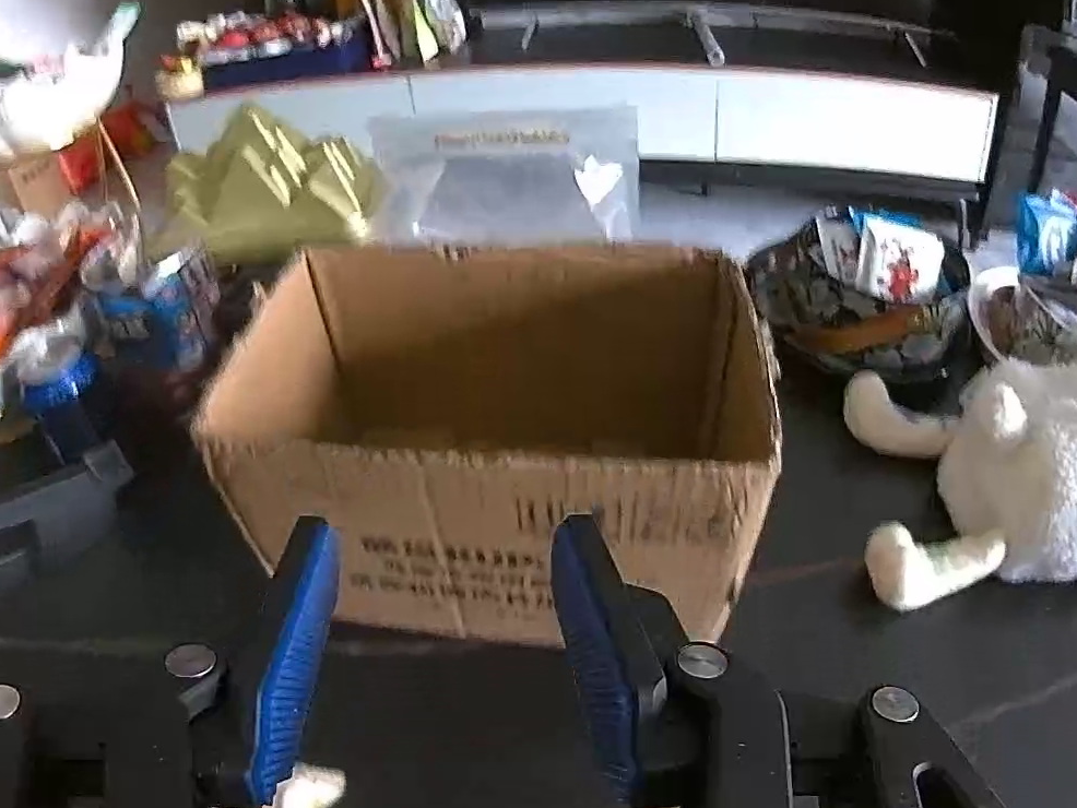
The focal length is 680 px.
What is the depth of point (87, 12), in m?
2.33
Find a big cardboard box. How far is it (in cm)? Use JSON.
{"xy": [437, 406], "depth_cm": 42.3}
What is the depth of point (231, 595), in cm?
37.4
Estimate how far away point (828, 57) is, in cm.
118.6
